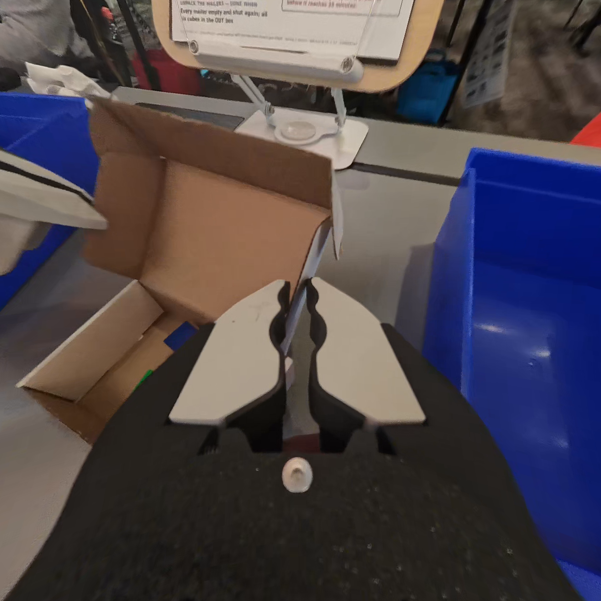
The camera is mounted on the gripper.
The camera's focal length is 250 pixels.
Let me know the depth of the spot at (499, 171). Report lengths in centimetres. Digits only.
23.5

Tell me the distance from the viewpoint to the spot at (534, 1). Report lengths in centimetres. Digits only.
381.3

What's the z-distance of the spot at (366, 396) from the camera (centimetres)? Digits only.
6.8

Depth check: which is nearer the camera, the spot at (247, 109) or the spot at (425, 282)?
spot at (425, 282)

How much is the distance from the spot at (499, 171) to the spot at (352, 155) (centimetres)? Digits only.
23.3

